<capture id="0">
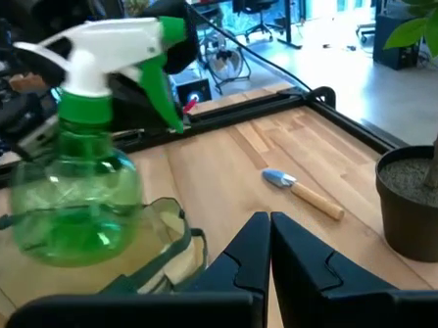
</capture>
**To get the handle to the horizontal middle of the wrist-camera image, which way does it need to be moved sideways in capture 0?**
left

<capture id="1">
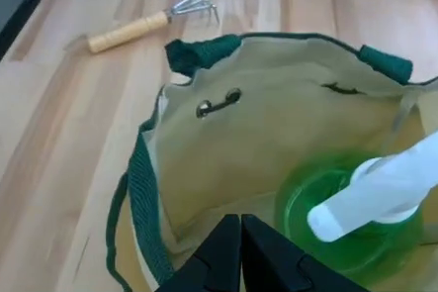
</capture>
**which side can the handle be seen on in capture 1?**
left

